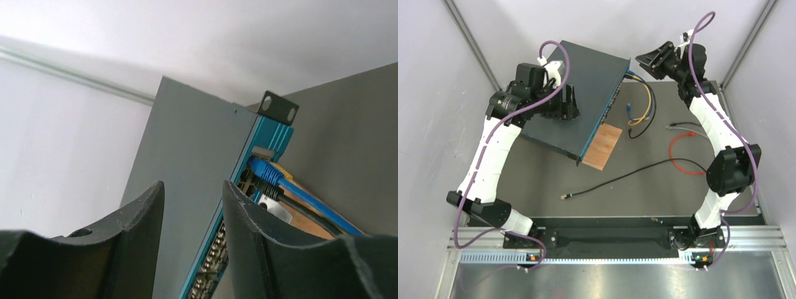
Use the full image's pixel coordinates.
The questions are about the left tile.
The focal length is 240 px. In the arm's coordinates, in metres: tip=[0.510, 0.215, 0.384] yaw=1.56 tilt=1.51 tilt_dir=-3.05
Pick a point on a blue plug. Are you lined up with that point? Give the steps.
Blue plug: pixel (264, 169)
Spot straight below the gripper: (291, 210)
Offset right in the image ≈ -0.004 m
Offset up in the image ≈ 0.032 m
Image right, in the arm's axes = (cos(yaw), sin(yaw)) = (cos(1.56), sin(1.56)) = (0.011, 1.000)
Image up, in the arm's axes = (-sin(yaw), cos(yaw)) = (-1.000, 0.011)
Move = offset right × image right + offset up × image up = -0.004 × (0.011, 1.000) + 0.032 × (-1.000, 0.011) = (-0.032, -0.004) m
New position = tip + move = (0.510, 0.215) + (-0.032, -0.004) = (0.478, 0.211) m
Length of the move = √((-0.032)² + (-0.004)²) = 0.032 m
Lined up (within 0.02 m)? 0.032 ≥ 0.02, so no
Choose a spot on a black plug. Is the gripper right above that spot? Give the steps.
Black plug: pixel (268, 190)
Spot straight below the gripper: (291, 210)
Offset right in the image ≈ -0.013 m
Offset up in the image ≈ 0.020 m
Image right, in the arm's axes = (cos(yaw), sin(yaw)) = (cos(1.56), sin(1.56)) = (0.011, 1.000)
Image up, in the arm's axes = (-sin(yaw), cos(yaw)) = (-1.000, 0.011)
Move = offset right × image right + offset up × image up = -0.013 × (0.011, 1.000) + 0.020 × (-1.000, 0.011) = (-0.020, -0.013) m
New position = tip + move = (0.510, 0.215) + (-0.020, -0.013) = (0.490, 0.202) m
Length of the move = √((-0.020)² + (-0.013)²) = 0.024 m
Lined up (within 0.02 m)? 0.024 ≥ 0.02, so no
